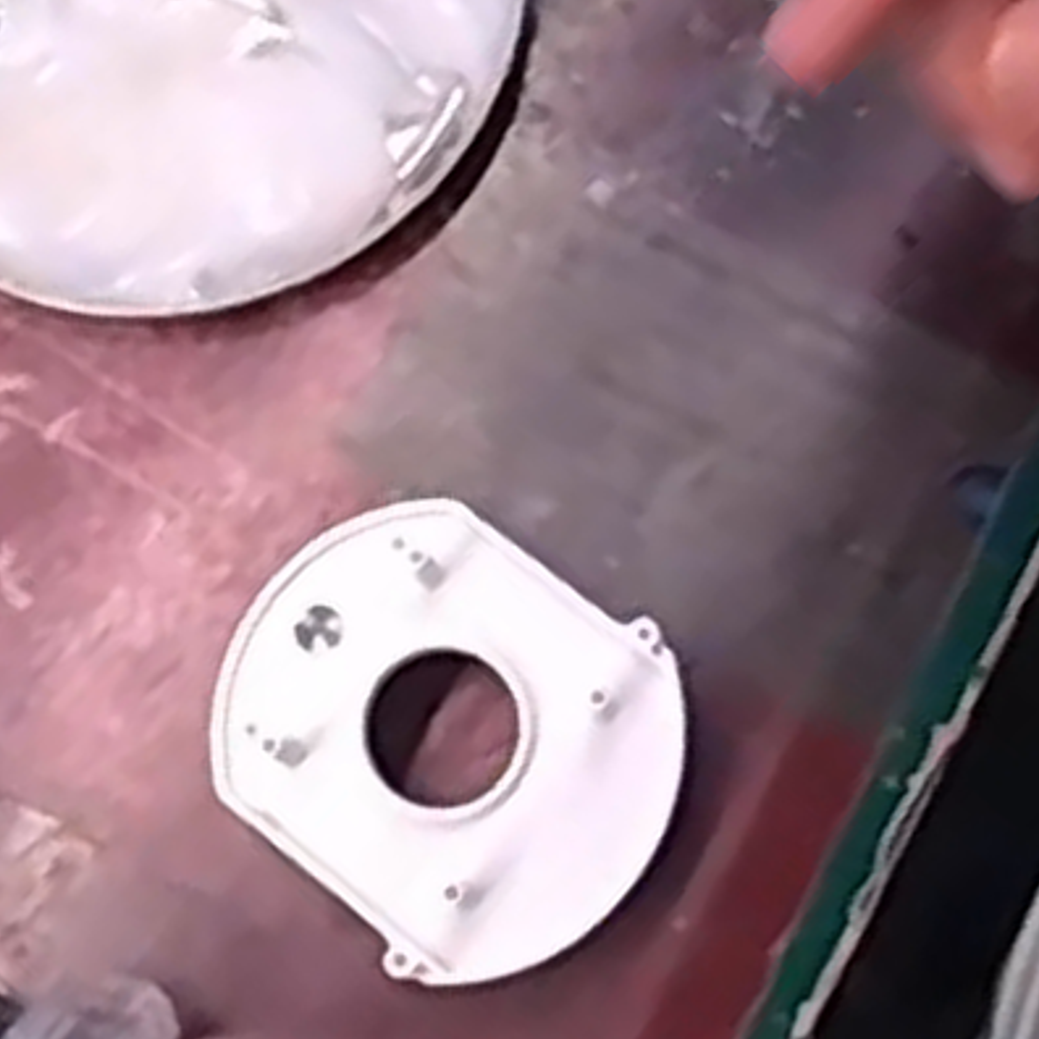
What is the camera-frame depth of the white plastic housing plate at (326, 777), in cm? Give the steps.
Opposite edges: (288, 562), (619, 906)
Actual size across the line of sight ≈ 7.6 cm
Size in pixels = √((619 - 288)² + (906 - 562)²) = 477 px
Focal length ≈ 1930 px
Distance from the camera = focal length × actual size / size in pixels = 1930 × 7.6 / 477 = 30.8 cm
